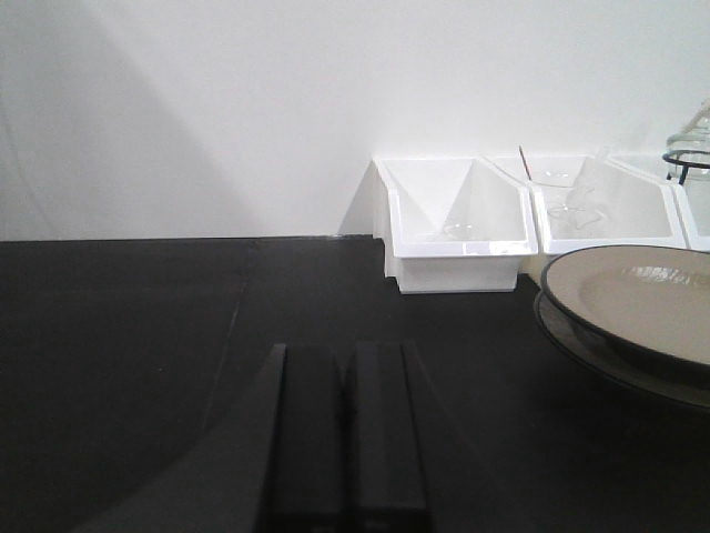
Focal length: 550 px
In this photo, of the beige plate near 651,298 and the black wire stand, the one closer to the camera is the beige plate.
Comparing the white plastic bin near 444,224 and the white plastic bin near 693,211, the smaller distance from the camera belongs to the white plastic bin near 693,211.
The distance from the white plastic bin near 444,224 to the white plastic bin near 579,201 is 188 millimeters.
